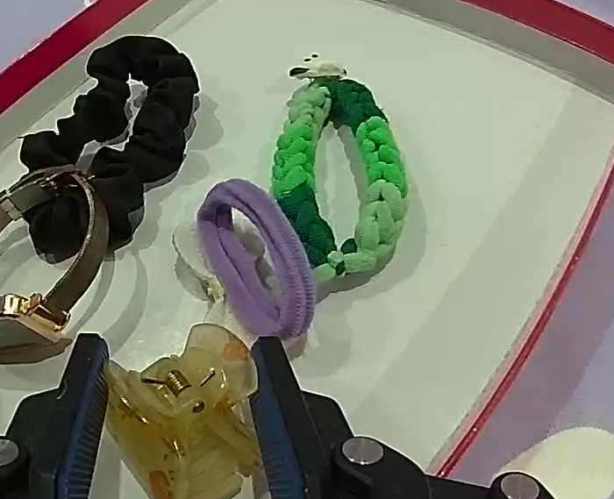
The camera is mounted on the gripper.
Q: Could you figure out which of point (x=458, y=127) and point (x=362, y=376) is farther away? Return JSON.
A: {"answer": "point (x=458, y=127)"}
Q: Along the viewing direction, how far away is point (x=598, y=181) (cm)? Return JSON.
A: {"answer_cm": 16.0}
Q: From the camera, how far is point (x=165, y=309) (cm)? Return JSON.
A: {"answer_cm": 15.4}
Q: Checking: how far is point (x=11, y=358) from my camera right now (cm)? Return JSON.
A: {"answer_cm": 14.7}
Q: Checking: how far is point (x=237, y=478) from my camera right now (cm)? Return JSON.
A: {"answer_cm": 12.0}
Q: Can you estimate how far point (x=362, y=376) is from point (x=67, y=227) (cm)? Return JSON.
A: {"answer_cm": 10.3}
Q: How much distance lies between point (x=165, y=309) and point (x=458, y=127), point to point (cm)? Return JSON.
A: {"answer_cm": 11.4}
